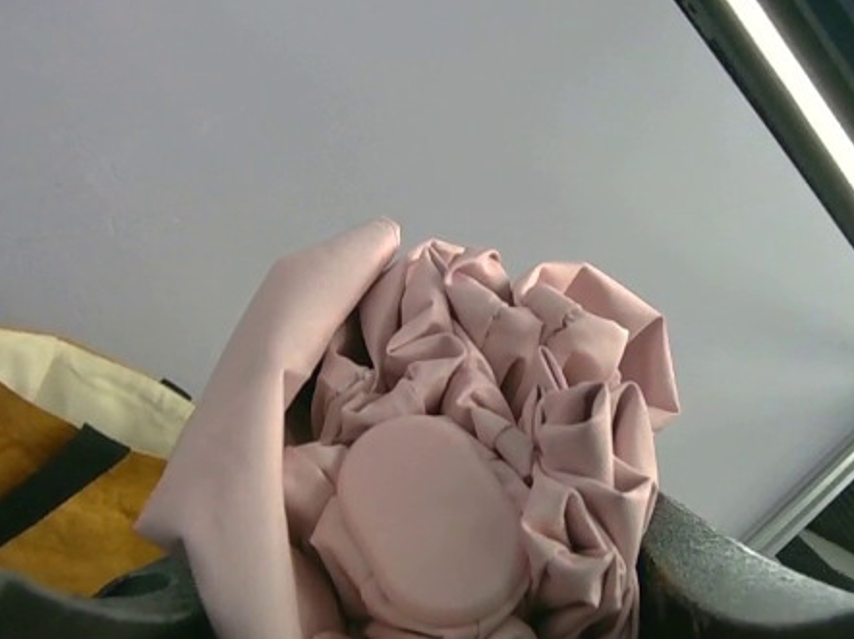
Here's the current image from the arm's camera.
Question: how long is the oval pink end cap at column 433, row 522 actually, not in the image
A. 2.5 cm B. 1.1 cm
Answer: A

